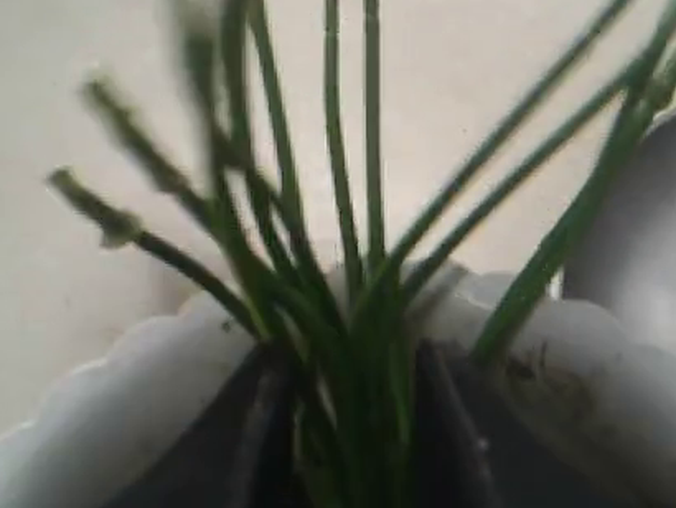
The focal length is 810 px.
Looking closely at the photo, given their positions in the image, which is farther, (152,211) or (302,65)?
(302,65)

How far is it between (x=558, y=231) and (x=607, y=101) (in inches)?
2.80

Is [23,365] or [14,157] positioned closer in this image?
[23,365]

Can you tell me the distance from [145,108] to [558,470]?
303 millimetres

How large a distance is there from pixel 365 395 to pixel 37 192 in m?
0.236

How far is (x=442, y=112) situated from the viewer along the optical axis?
1.053 feet

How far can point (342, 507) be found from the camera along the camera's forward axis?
128 mm

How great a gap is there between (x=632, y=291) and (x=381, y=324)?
131 mm

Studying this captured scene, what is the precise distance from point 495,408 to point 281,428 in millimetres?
26

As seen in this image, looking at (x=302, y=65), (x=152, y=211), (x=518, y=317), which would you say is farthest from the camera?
(x=302, y=65)

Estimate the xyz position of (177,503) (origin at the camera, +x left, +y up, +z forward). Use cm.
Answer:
(1.5, -2.3, 7.8)

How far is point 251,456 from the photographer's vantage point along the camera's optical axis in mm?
87

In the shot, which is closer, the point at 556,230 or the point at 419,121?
the point at 556,230

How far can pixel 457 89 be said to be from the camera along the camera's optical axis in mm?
330

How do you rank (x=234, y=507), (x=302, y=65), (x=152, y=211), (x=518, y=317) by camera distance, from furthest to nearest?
(x=302, y=65), (x=152, y=211), (x=518, y=317), (x=234, y=507)

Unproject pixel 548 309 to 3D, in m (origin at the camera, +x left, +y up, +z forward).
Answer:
(-0.035, -0.009, 0.137)

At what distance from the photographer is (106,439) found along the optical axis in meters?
0.139

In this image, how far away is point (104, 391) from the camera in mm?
142

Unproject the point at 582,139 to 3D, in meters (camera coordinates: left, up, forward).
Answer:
(-0.090, 0.042, 0.296)

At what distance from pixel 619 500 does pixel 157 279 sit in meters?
0.185

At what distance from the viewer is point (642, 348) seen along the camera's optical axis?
0.129 meters

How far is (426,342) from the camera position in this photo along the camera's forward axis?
0.385ft

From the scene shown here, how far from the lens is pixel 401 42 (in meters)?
0.364
